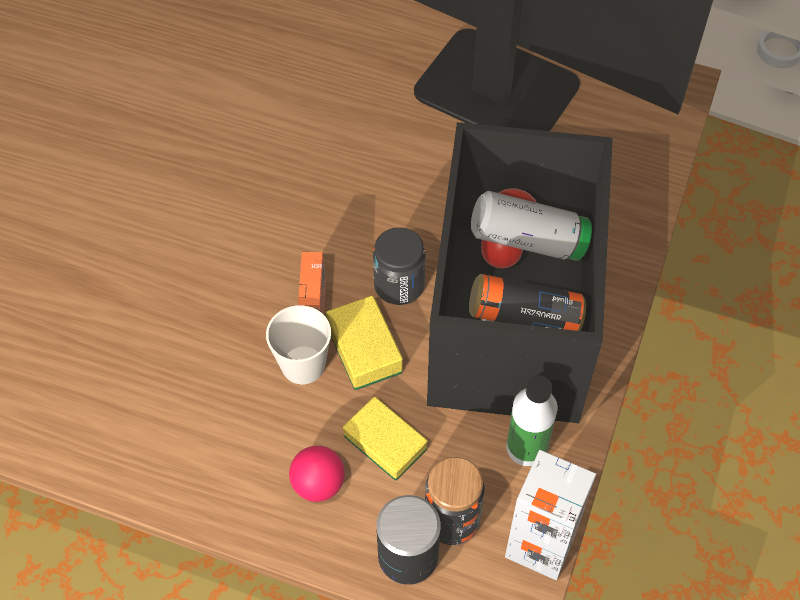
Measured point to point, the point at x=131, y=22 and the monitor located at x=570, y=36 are 72 cm apart.
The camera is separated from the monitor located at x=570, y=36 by 169 cm.
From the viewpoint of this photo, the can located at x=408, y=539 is 138 cm away.
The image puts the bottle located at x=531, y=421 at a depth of 144 cm.
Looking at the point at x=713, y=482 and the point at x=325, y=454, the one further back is the point at x=713, y=482.
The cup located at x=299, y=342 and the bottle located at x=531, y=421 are 36 cm apart.
